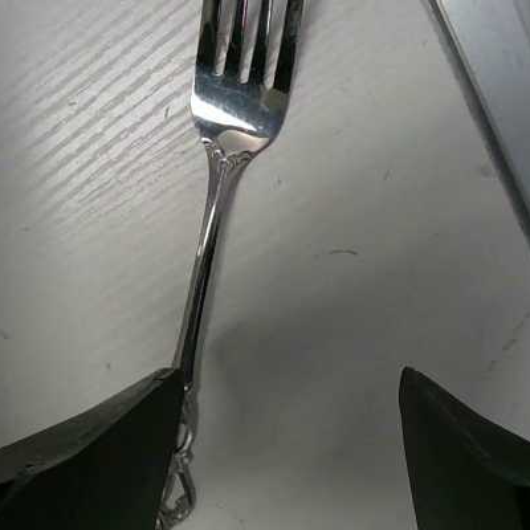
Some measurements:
Q: how far in front of the tool tip is the silver fork @ (239, 115), along the approach
(a) 8 in
(b) 3 in
(c) 5 in
(d) 2 in
A: (d) 2 in
Q: left or right of the gripper, the silver fork @ (239, 115)?
(a) left
(b) right
A: (a) left
